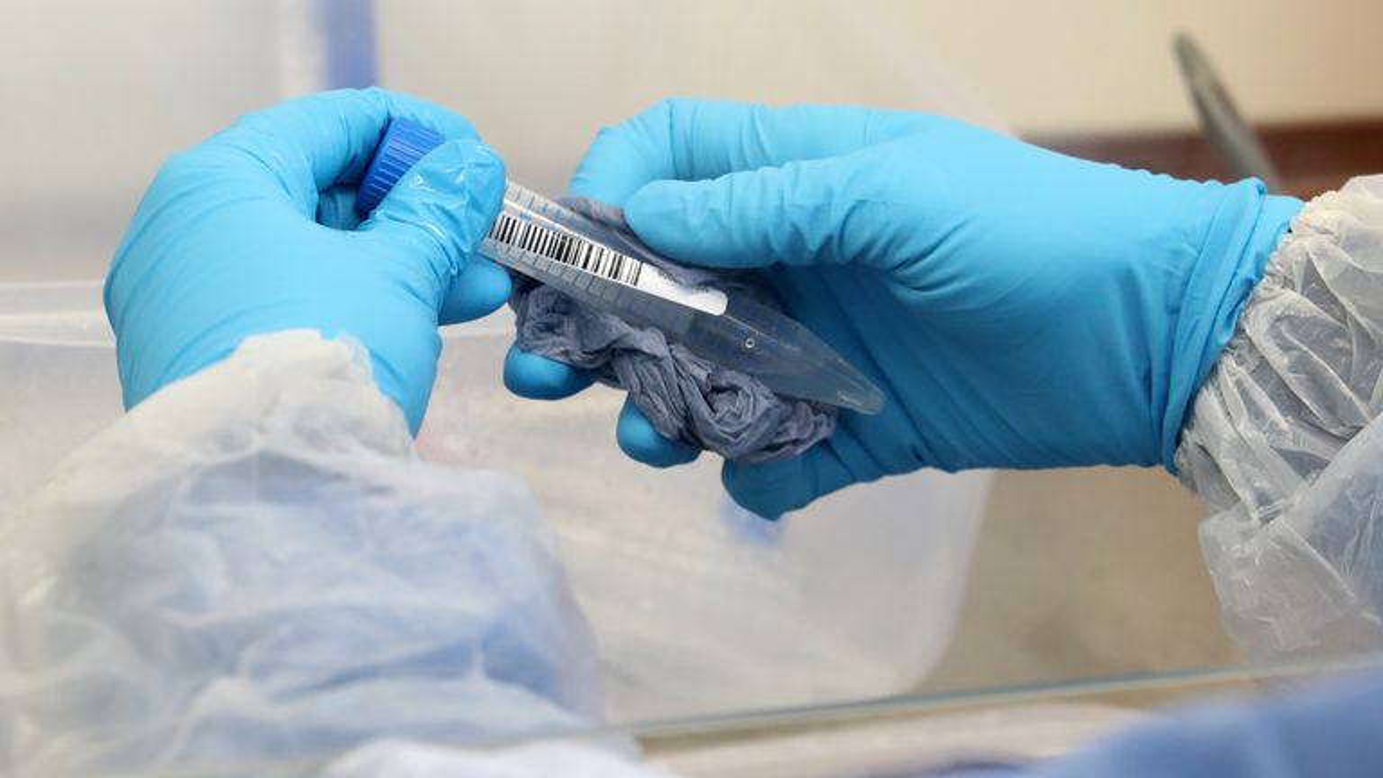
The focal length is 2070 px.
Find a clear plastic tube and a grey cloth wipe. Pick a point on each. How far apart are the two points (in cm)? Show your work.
Clear plastic tube: pixel (640, 285), depth ≈ 43.5 cm
Grey cloth wipe: pixel (668, 368), depth ≈ 44.0 cm
Offset across the image ≈ 1.8 cm
Depth offset = 44.0 − 43.5 = 0.5 cm
Distance = √(offset across the image² + depth offset²) = √(1.8² + 0.5²) = 1.9 cm
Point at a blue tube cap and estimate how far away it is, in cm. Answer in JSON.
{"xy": [393, 161], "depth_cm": 42.2}
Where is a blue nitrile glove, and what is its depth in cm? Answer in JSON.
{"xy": [944, 280], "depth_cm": 44.3}
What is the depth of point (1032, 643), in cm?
66.3
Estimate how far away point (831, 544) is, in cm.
59.8
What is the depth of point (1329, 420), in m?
0.431
